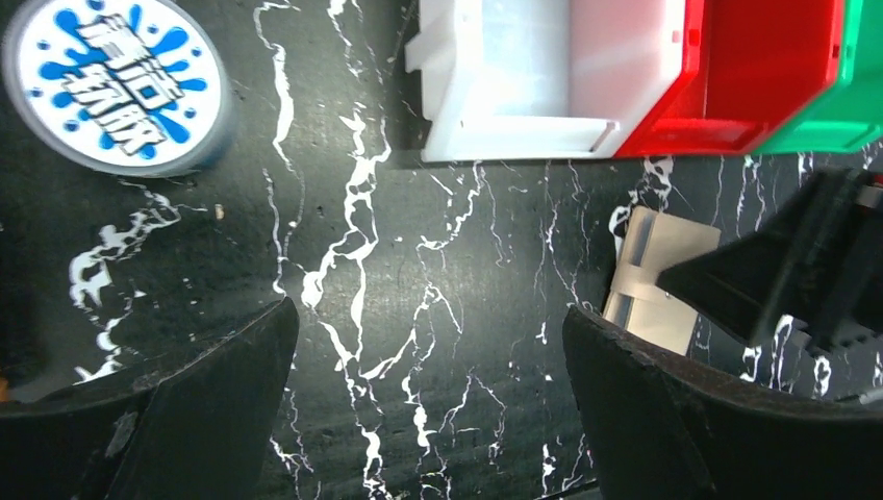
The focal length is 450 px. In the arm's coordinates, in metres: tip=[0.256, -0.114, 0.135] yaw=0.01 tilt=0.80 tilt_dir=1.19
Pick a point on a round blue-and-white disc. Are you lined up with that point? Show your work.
Round blue-and-white disc: at (115, 84)
Where the gripper would land if lowered vertically: (354, 256)
Error right in the image ≈ -0.094 m
Error up in the image ≈ 0.074 m
Image right, in the arm's axes = (cos(yaw), sin(yaw)) = (cos(0.01), sin(0.01)) = (1.000, 0.010)
Image up, in the arm's axes = (-sin(yaw), cos(yaw)) = (-0.010, 1.000)
Move = error right × image right + error up × image up = -0.094 × (1.000, 0.010) + 0.074 × (-0.010, 1.000) = (-0.095, 0.073) m
Goal = tip + move = (0.256, -0.114) + (-0.095, 0.073) = (0.161, -0.041) m
Distance to move = √((-0.095)² + 0.073²) = 0.120 m
Lined up (within 0.02 m)? 0.120 ≥ 0.02, so no
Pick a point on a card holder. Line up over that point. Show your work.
Card holder: at (675, 240)
Where the gripper would land if lowered vertically: (354, 256)
Error right in the image ≈ 0.224 m
Error up in the image ≈ 0.002 m
Image right, in the arm's axes = (cos(yaw), sin(yaw)) = (cos(0.01), sin(0.01)) = (1.000, 0.010)
Image up, in the arm's axes = (-sin(yaw), cos(yaw)) = (-0.010, 1.000)
Move = error right × image right + error up × image up = 0.224 × (1.000, 0.010) + 0.002 × (-0.010, 1.000) = (0.224, 0.004) m
Goal = tip + move = (0.256, -0.114) + (0.224, 0.004) = (0.480, -0.110) m
Distance to move = √(0.224² + 0.004²) = 0.224 m
Already lined up (within 0.02 m)? 0.224 ≥ 0.02, so no
